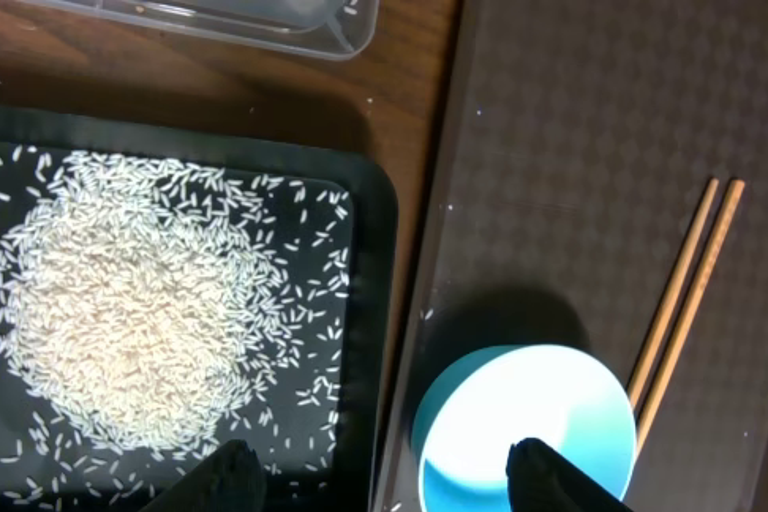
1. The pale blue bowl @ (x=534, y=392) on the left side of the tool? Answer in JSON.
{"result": false}
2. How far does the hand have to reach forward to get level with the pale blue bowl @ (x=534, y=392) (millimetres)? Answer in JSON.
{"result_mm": 163}
